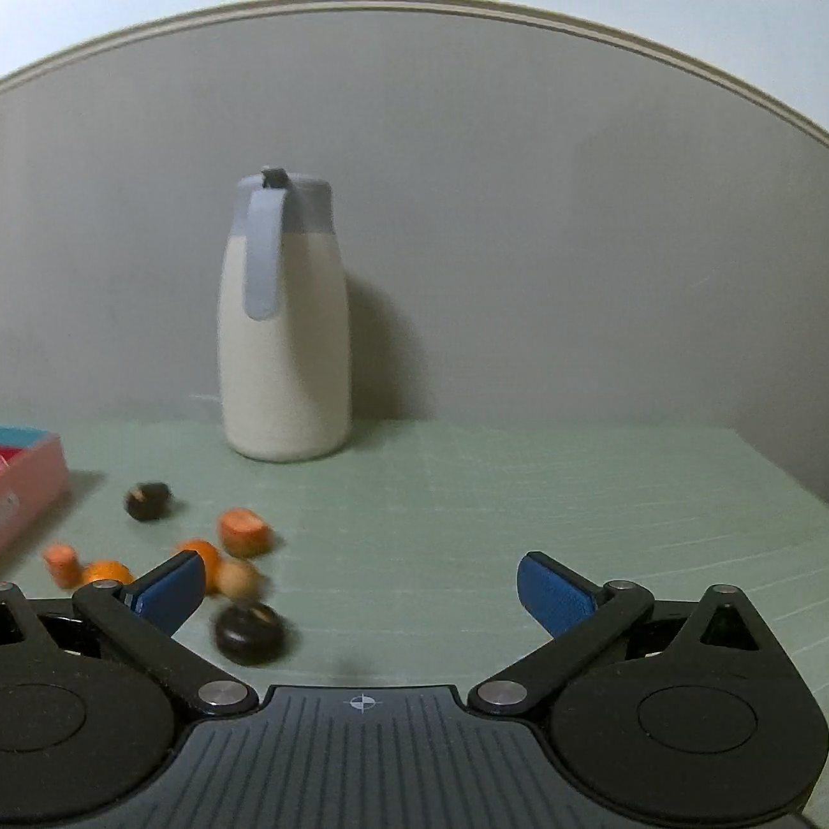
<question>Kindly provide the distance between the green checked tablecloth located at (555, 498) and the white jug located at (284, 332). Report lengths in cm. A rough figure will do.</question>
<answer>The 3D distance between the green checked tablecloth and the white jug comes to 27 cm.</answer>
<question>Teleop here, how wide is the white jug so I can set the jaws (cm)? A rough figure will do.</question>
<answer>The physical width of the white jug comes out to 12 cm.</answer>
